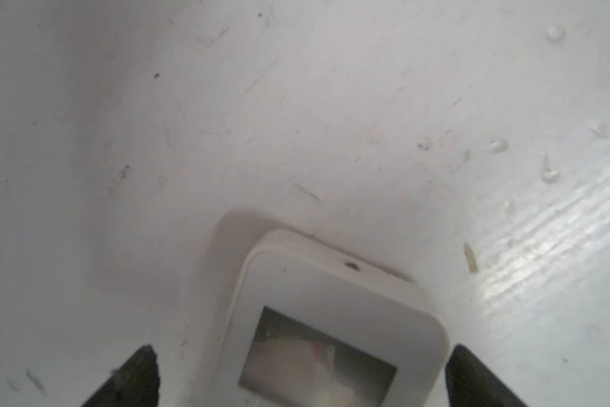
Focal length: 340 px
Required end-effector translation to the white remote at <320, 290>? Round it. Say it as you would aloud.
one centimetre to the right; two centimetres up; zero centimetres forward
